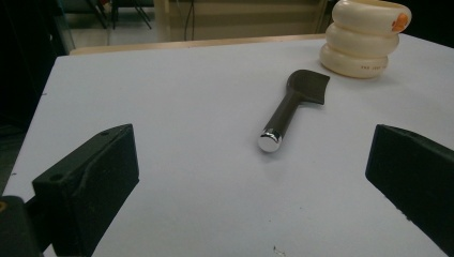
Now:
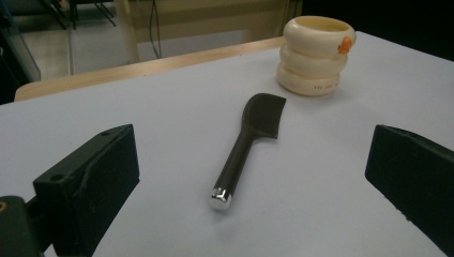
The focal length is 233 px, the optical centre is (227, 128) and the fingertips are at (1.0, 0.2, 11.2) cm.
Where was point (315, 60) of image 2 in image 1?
[365, 38]
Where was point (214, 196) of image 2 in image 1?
[265, 135]
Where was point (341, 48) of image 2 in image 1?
[395, 25]
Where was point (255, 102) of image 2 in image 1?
[299, 74]
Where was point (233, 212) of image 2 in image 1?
[282, 157]
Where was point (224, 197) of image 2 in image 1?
[275, 137]
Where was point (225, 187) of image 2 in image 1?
[276, 129]
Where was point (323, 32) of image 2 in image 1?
[378, 7]
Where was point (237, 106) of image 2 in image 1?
[279, 78]
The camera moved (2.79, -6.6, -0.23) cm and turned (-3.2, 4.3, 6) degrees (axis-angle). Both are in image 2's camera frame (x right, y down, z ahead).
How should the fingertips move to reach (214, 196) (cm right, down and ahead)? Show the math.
Same point in image 1: (265, 135)
Lens distortion: small
Without the rotation = (265, 135) rotated by (3.2, -4.3, -6) degrees = (247, 119)
Shift in y = 119 − 196 = -77 px
Pixels from centre = 119 − 128 = -9 px
Depth = (focal length × move down − pixels from centre × move ahead) ÷ shift = (233 × (-6.6) − (-9) × (-0.23)) ÷ (-77) = (-1537.8 − 2.07) ÷ (-77) = -1539.87 ÷ (-77) = 20.0 cm
Right of the camera = (x − centre x) × depth ÷ focal length = (214 − 227) × 20.0 ÷ 233 = -1.1 cm
Down from the camera = (y − centre y) × depth ÷ focal length = (196 − 128) × 20.0 ÷ 233 = 5.8 cm
From the fingertips = (right, down, depth) − fingertips = (-1.1, 5.8, 20.0) − (1.0, 0.2, 11.2) = (-2.1, 5.6, 8.8) cm
Between the fingers? no
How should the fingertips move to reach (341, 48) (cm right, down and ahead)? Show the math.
Same point in image 1: (395, 25)
Lens distortion: small
Without the rotation = (395, 25) rotated by (3.2, -4.3, -6) degrees = (362, -1)
Shift in y = -1 − 48 = -49 px
Pixels from centre = -1 − 128 = -129 px
Depth = (focal length × move down − pixels from centre × move ahead) ÷ shift = (233 × (-6.6) − (-129) × (-0.23)) ÷ (-49) = (-1537.8 − 29.67) ÷ (-49) = -1567.47 ÷ (-49) = 32.0 cm
Right of the camera = (x − centre x) × depth ÷ focal length = (341 − 227) × 32.0 ÷ 233 = 15.7 cm
Down from the camera = (y − centre y) × depth ÷ focal length = (48 − 128) × 32.0 ÷ 233 = -11.0 cm
From the fingertips = (right, down, depth) − fingertips = (15.7, -11.0, 32.0) − (1.0, 0.2, 11.2) = (14.7, -11.2, 20.8) cm
Between the fingers? no
